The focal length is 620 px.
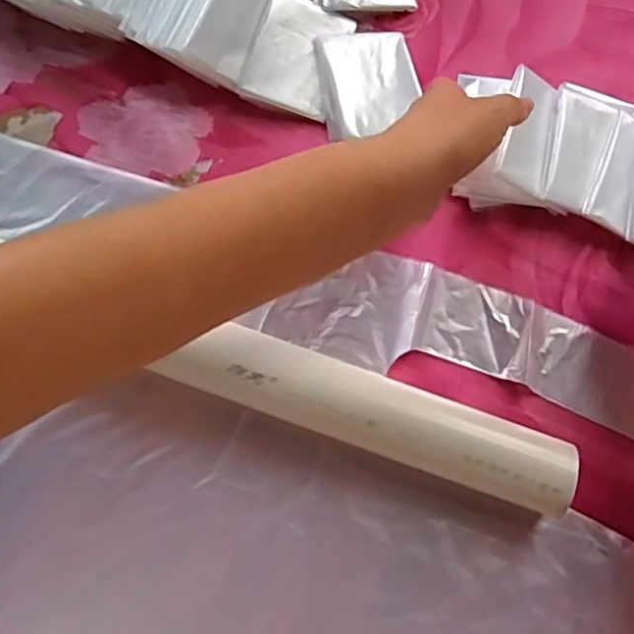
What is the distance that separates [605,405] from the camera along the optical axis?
37.9cm

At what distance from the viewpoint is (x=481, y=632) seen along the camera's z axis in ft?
1.206

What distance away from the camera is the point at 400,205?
0.282m

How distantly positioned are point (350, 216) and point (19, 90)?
294 mm

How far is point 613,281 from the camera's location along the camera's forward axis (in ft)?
1.289

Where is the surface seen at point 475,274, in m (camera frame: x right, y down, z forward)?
(0.105, -0.030, 0.398)

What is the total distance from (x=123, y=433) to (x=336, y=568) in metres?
0.141

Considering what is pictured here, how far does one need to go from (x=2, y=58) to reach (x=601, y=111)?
0.419 metres

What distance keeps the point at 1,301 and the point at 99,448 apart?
0.186 m

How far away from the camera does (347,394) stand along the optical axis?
35.5 centimetres

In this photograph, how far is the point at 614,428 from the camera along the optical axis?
0.376 m

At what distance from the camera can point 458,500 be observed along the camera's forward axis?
37.5cm

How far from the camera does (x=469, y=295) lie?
0.394m

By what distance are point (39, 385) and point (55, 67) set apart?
0.283 meters

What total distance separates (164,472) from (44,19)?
0.987ft

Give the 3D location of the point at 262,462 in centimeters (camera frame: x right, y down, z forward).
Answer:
(-2.7, 7.7, 38.6)

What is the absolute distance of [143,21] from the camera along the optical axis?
39.9 centimetres

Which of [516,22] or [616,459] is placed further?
[516,22]

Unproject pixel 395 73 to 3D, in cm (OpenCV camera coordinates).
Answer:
(5.6, -17.5, 41.3)
